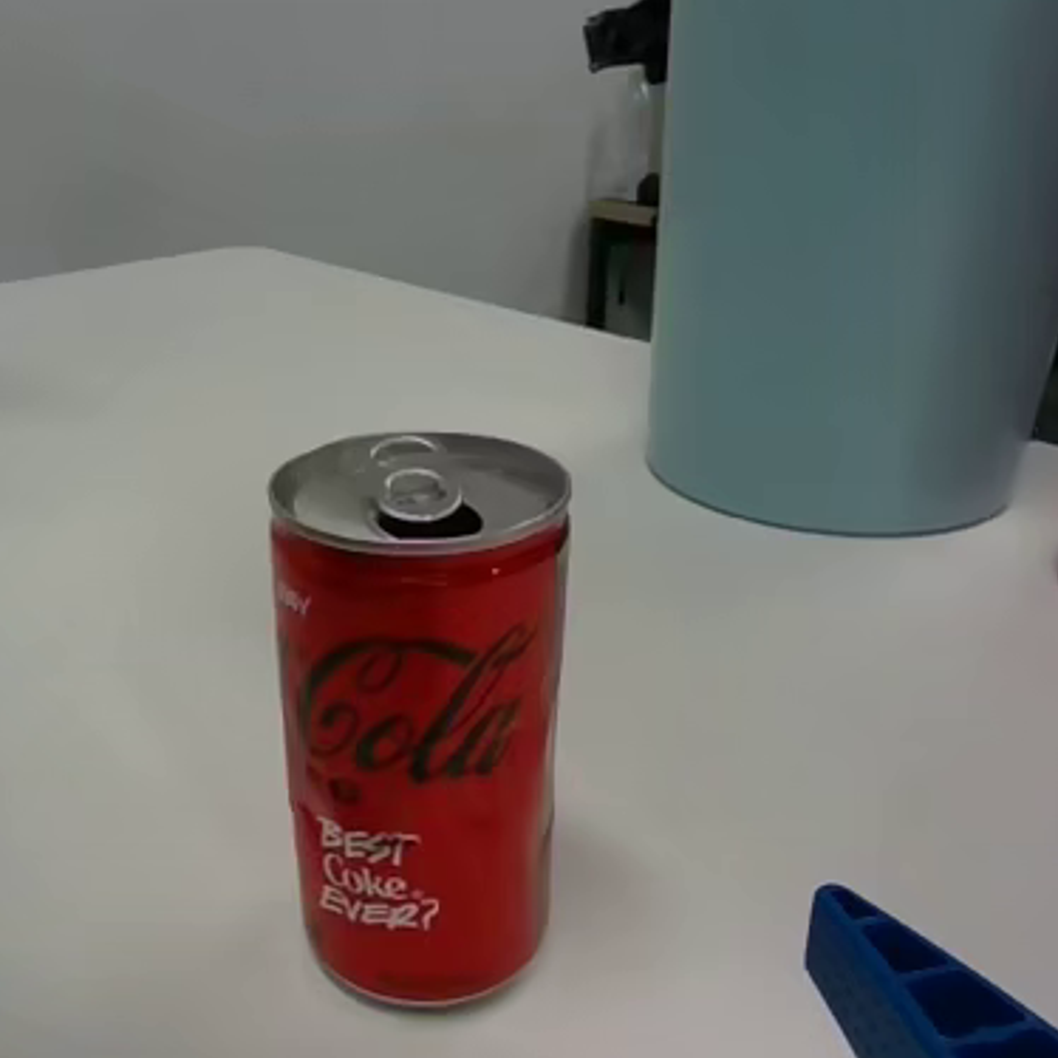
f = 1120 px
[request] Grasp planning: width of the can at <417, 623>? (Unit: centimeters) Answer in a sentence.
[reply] The true width of the can at <417, 623> is 4.8 centimeters.
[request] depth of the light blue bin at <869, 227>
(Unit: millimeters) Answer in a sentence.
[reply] In this image, the depth of the light blue bin at <869, 227> is roughly 360 millimeters.
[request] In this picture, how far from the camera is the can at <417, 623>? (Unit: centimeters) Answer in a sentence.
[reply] The camera sees the can at <417, 623> at a depth of 17.4 centimeters.
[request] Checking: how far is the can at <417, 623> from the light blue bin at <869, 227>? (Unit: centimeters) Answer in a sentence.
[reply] Measured point to point, the can at <417, 623> and the light blue bin at <869, 227> are 27.2 centimeters apart.
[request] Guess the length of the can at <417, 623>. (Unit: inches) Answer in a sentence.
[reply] The actual length of the can at <417, 623> is close to 4.3 inches.
